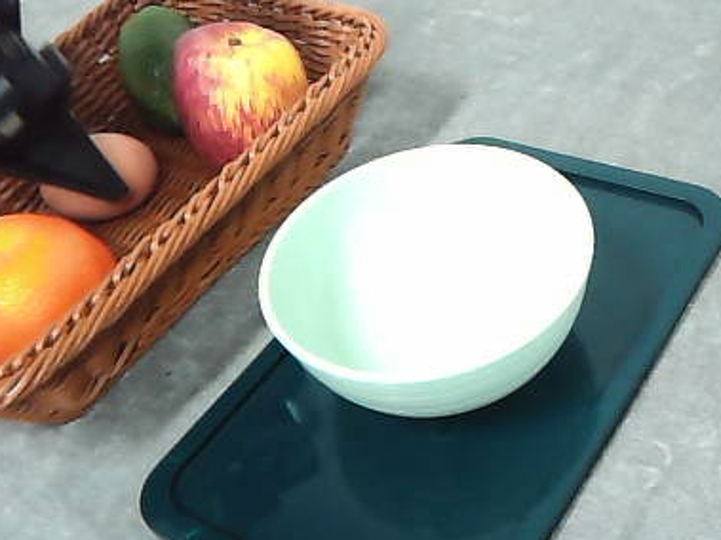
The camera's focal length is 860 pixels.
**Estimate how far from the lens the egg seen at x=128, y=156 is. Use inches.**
about 17.7 inches

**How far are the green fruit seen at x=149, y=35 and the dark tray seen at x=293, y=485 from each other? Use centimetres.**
about 28.7 centimetres

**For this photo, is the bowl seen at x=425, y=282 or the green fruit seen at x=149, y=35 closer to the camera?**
the bowl

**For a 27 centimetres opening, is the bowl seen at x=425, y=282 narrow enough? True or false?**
true

